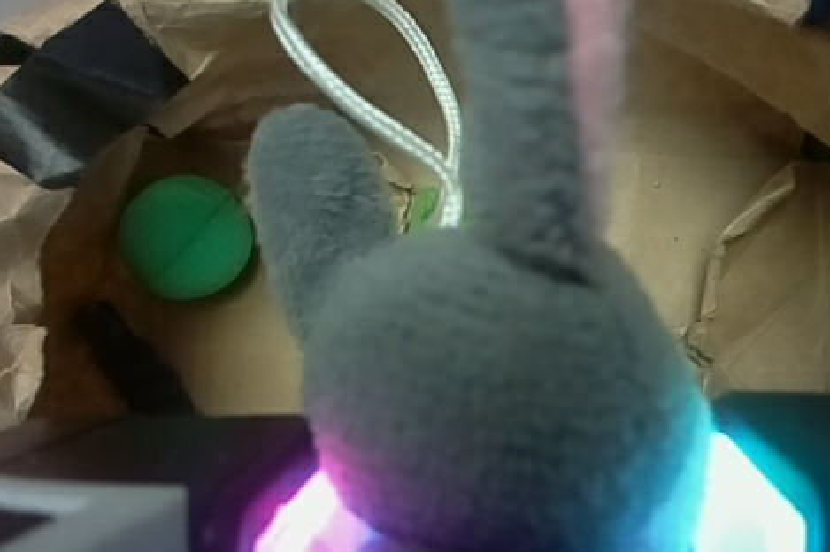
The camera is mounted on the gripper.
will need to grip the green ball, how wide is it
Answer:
I'd say 3.8 cm.
